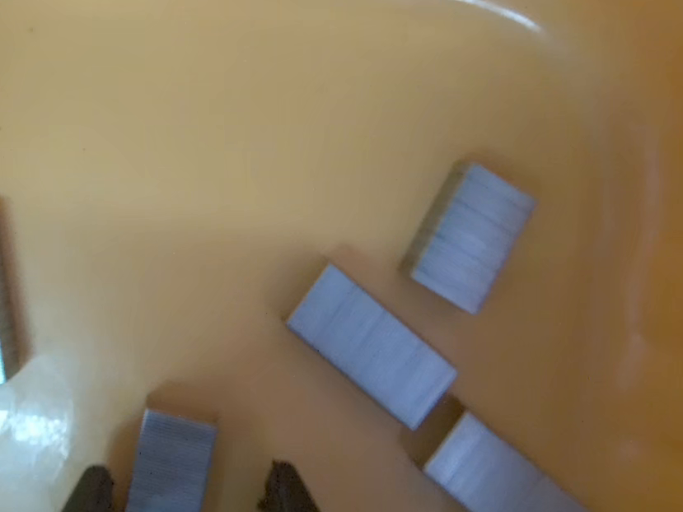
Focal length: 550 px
From the camera, how far is pixel (359, 197)? (Unit: inches) Roughly is fine.
Around 4 inches.
What depth does the camera see pixel (605, 325) at? (Unit: inches) Roughly is fine.
I'd say 4 inches.
If I'm looking through this camera, how far away is pixel (352, 123)? (Unit: inches) Roughly is fine.
That's 4 inches.
Tell me the distance from the viewpoint to pixel (554, 35). (Unit: inches) Roughly is fine.
It's 4 inches away.
what depth is pixel (143, 253) at
(Unit: inches) Roughly is fine.
Roughly 4 inches.
